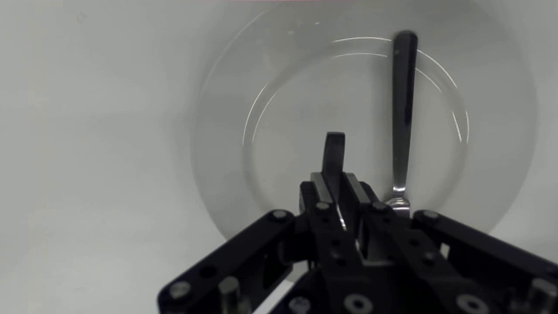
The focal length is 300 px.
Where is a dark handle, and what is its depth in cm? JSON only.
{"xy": [406, 42], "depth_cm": 20.0}
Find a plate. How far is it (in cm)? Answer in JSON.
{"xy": [299, 81], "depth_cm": 22.7}
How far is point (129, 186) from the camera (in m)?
0.276
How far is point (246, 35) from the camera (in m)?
0.202
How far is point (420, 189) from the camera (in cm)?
25.5
